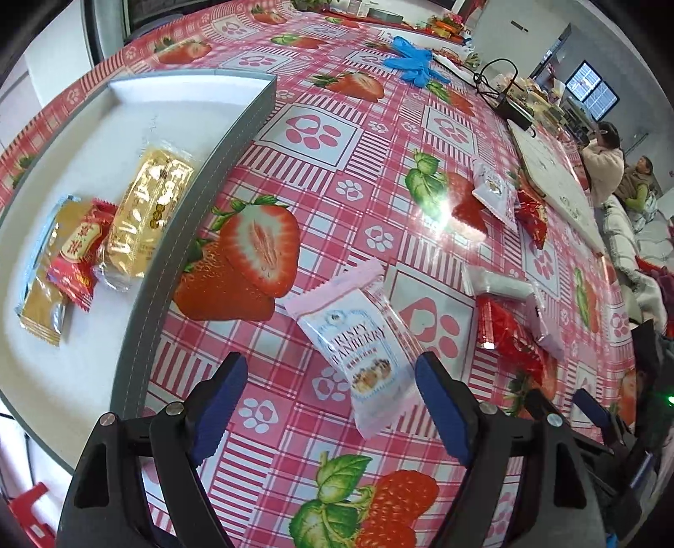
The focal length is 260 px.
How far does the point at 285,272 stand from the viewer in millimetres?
140

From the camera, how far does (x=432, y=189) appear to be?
0.616ft

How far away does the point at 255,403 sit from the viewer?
11.5 centimetres

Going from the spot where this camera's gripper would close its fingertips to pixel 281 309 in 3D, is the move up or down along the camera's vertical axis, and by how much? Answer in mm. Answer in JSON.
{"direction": "up", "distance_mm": 24}

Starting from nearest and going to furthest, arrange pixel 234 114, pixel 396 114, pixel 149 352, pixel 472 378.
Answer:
1. pixel 149 352
2. pixel 472 378
3. pixel 234 114
4. pixel 396 114

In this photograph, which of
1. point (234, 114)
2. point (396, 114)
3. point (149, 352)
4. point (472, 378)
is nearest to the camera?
point (149, 352)

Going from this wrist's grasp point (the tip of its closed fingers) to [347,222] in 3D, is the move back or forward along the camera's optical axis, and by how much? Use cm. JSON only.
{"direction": "forward", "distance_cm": 2.9}

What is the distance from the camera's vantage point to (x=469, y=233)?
182 mm

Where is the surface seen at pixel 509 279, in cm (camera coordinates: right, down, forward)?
(13.1, -0.7, 15.8)

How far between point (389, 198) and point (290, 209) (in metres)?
0.071

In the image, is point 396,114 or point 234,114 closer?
point 234,114

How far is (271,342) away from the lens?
127mm

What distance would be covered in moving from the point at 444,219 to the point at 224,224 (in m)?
0.155

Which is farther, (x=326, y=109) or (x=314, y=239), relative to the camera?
(x=326, y=109)

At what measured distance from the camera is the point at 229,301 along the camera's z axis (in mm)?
129

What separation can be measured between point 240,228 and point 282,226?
2.5cm

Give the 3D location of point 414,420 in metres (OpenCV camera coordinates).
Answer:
(0.048, 0.076, 0.128)

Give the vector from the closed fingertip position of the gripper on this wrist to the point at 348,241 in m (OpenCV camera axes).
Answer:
(0.011, -0.063, 0.025)

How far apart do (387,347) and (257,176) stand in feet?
0.437

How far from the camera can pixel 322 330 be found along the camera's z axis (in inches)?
4.55

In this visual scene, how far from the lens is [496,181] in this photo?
189mm

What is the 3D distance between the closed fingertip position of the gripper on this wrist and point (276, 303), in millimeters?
39

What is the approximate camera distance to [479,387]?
5.63 inches

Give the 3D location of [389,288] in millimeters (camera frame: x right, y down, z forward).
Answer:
(35, 0, 151)

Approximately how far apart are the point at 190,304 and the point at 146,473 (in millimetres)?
103

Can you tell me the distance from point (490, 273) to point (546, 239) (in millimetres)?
150
